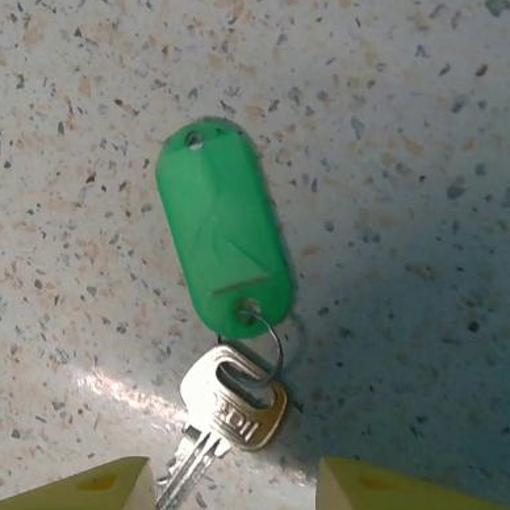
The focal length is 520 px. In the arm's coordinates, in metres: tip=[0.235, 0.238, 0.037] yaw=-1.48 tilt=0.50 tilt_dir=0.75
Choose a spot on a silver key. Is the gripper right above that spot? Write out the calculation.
Silver key: at (231, 405)
Where the gripper would land: (269, 436)
Offset right in the image ≈ -0.009 m
Offset up in the image ≈ 0.006 m
Image right, in the arm's axes = (cos(yaw), sin(yaw)) = (cos(-1.48), sin(-1.48)) = (0.091, -0.996)
Image up, in the arm's axes = (-sin(yaw), cos(yaw)) = (0.996, 0.091)
Move = offset right × image right + offset up × image up = -0.009 × (0.091, -0.996) + 0.006 × (0.996, 0.091) = (0.005, 0.010) m
Goal = tip + move = (0.235, 0.238) + (0.005, 0.010) = (0.240, 0.248) m
Length of the move = √(0.005² + 0.010²) = 0.011 m
Lined up (within 0.02 m)? 0.011 < 0.02, so yes
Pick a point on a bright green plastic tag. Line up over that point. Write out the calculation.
Bright green plastic tag: at (222, 228)
Where the gripper would land: (269, 436)
Offset right in the image ≈ -0.009 m
Offset up in the image ≈ 0.047 m
Image right, in the arm's axes = (cos(yaw), sin(yaw)) = (cos(-1.48), sin(-1.48)) = (0.091, -0.996)
Image up, in the arm's axes = (-sin(yaw), cos(yaw)) = (0.996, 0.091)
Move = offset right × image right + offset up × image up = -0.009 × (0.091, -0.996) + 0.047 × (0.996, 0.091) = (0.046, 0.013) m
Goal = tip + move = (0.235, 0.238) + (0.046, 0.013) = (0.281, 0.251) m
Length of the move = √(0.046² + 0.013²) = 0.048 m
Lined up before the move (within 0.02 m)? 0.048 ≥ 0.02, so no
